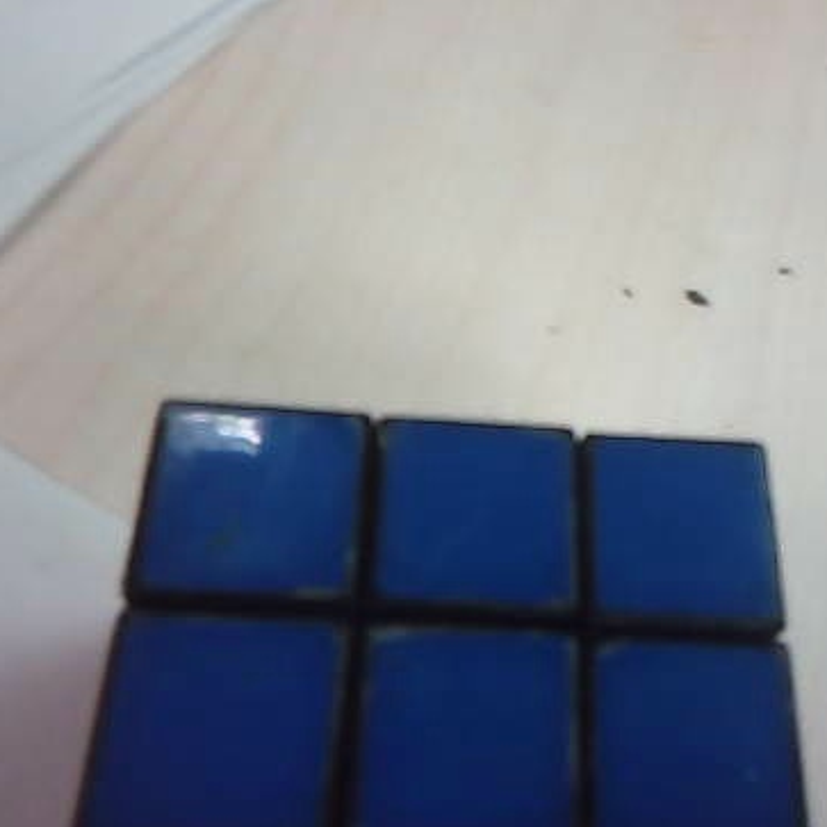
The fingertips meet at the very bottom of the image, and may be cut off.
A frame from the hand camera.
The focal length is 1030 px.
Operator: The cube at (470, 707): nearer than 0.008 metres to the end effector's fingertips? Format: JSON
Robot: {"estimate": false}
